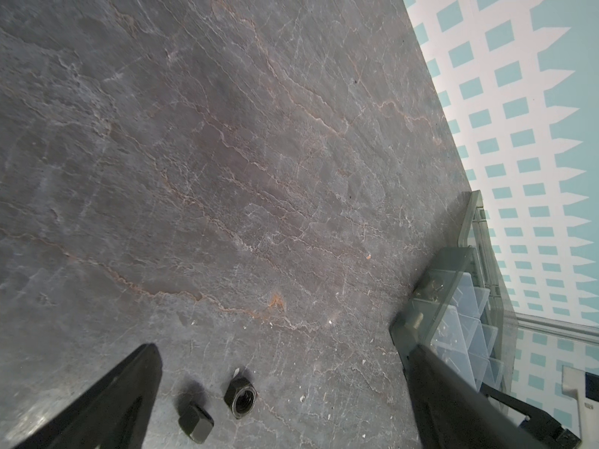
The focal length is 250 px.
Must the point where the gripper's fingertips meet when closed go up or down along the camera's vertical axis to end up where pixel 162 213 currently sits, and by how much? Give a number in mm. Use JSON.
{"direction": "up", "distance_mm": 55}

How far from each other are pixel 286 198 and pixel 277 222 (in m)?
0.023

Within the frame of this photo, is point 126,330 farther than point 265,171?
No

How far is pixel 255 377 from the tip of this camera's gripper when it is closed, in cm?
13.3

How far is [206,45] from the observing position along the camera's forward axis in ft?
0.597

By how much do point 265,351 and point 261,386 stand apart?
26mm

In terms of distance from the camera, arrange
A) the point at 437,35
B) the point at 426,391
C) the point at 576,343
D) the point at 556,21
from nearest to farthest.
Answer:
the point at 426,391, the point at 556,21, the point at 437,35, the point at 576,343

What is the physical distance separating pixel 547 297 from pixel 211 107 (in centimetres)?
96.0

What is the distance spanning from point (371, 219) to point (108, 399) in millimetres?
292

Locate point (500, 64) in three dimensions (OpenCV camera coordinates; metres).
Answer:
(0.325, -0.244, 0.426)

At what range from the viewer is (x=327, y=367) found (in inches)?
10.24

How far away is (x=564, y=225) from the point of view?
57.2 cm

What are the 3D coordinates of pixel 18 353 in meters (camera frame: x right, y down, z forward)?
(-0.140, 0.060, 0.116)

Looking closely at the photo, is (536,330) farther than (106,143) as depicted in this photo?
Yes

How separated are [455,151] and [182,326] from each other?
54.7 cm

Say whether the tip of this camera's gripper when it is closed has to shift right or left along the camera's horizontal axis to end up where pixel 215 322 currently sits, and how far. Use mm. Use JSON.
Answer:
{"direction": "left", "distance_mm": 55}

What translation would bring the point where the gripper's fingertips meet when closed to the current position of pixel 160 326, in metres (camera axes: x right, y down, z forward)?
(-0.083, 0.014, 0.064)

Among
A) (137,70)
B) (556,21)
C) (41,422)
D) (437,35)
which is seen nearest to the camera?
(41,422)

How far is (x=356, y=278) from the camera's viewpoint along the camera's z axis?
296 mm

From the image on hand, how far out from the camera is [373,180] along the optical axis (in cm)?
32.3

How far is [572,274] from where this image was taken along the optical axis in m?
0.649

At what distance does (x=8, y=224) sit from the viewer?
114mm

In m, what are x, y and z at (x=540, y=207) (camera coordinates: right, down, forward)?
(0.506, -0.034, 0.570)

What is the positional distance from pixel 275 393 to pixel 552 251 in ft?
2.417

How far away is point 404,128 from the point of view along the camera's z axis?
0.379 m

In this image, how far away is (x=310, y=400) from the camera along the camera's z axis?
0.245 m
